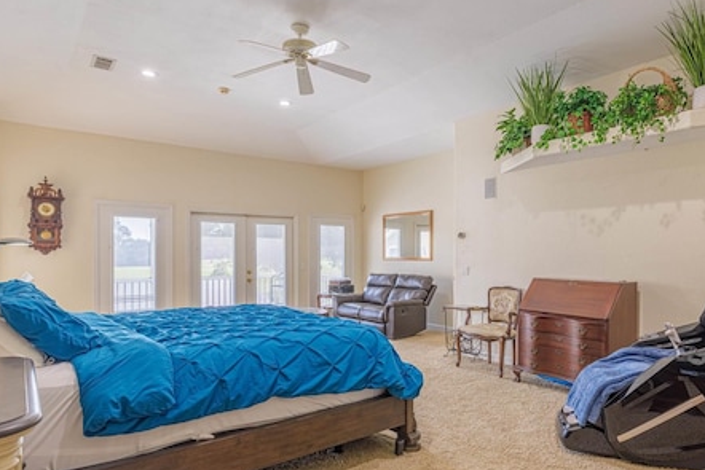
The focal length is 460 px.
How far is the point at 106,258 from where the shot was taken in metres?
6.62

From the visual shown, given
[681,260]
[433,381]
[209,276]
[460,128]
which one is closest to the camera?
[681,260]

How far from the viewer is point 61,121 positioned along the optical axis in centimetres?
632

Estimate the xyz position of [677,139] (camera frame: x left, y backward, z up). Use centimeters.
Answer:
(-272, -369, 80)

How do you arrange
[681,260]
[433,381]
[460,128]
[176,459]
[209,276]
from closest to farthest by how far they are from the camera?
1. [176,459]
2. [681,260]
3. [433,381]
4. [460,128]
5. [209,276]

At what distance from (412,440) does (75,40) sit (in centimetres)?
454

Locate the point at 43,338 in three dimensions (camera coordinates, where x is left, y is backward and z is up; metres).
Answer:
(1.44, -2.26, -0.49)

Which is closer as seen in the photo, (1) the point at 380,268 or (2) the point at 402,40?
(2) the point at 402,40

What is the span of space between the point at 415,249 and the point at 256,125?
3280 mm

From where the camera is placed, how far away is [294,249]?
27.1ft

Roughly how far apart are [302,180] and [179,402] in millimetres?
6432

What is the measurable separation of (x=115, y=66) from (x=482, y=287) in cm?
475

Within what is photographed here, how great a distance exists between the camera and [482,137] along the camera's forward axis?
5.64m

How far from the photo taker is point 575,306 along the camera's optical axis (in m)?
4.10

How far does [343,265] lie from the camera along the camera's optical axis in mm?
8858

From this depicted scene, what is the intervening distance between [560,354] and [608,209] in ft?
4.92

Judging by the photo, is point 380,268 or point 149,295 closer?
point 149,295

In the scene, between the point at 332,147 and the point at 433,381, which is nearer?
the point at 433,381

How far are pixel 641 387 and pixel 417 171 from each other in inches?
229

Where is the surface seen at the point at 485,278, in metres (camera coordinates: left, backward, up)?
(-1.66, -5.56, -0.54)

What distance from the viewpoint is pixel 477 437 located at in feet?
10.3

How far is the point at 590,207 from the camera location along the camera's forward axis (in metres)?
4.49

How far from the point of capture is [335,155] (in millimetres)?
7940
